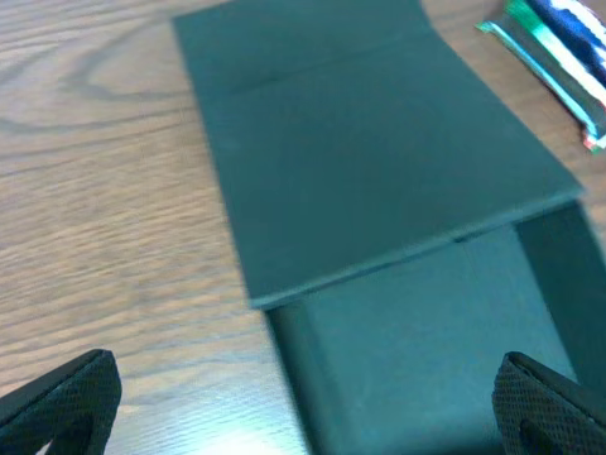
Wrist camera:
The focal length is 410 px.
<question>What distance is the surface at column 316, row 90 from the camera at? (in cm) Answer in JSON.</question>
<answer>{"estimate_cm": 30.6}</answer>
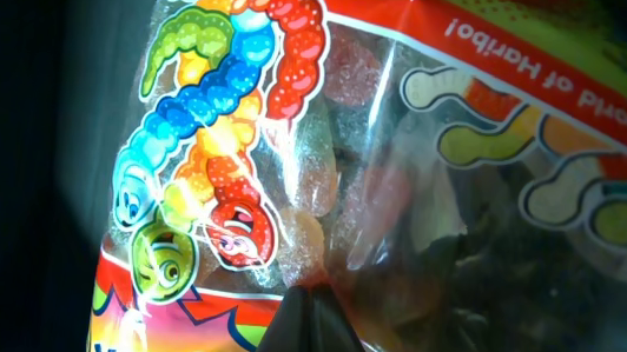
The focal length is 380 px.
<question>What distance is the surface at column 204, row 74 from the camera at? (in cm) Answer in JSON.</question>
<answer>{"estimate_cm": 9.1}</answer>
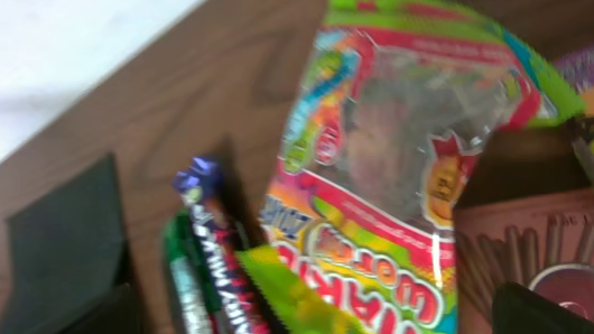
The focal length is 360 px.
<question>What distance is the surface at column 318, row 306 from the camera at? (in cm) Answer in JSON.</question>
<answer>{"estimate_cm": 17.0}</answer>
